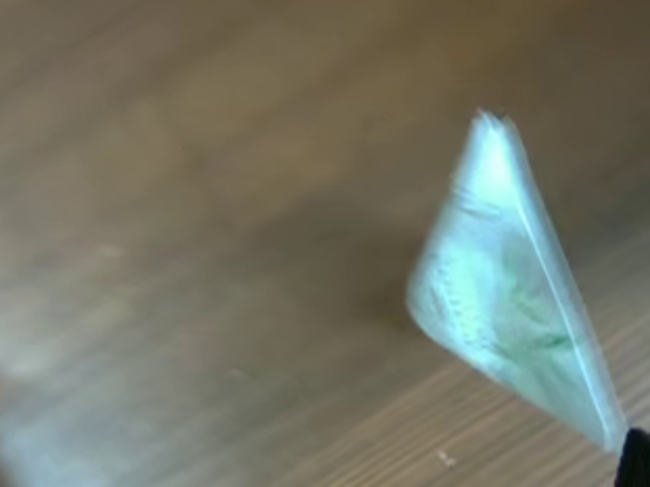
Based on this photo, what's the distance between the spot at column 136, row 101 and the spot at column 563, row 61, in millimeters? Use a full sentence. The segment joining the spot at column 136, row 101 and the spot at column 563, row 61 has a length of 240mm.
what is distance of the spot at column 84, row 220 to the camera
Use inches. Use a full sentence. From the viewpoint of this photo, the spot at column 84, row 220 is 15.1in away.
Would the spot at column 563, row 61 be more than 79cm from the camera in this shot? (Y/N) N
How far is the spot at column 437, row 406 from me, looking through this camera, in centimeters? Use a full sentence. Along the camera's viewing axis, the spot at column 437, row 406 is 35.3cm out.
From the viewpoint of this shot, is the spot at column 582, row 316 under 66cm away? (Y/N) Y
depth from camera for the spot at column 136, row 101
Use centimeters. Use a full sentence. The spot at column 136, row 101 has a depth from the camera of 38.9cm.
